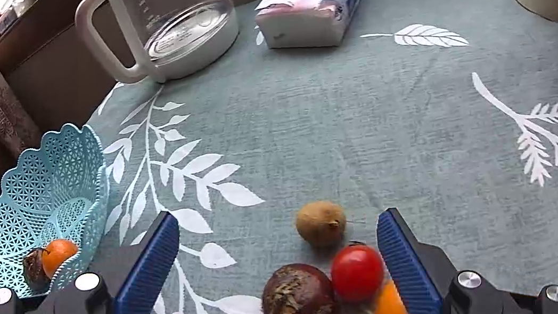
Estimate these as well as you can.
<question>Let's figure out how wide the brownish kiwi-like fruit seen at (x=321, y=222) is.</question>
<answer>Around 2.9 cm, I'd say.</answer>
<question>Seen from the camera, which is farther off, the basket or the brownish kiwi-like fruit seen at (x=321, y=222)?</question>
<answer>Looks like the basket.</answer>
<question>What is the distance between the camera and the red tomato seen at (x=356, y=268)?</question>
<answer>Approximately 15.0 cm.</answer>
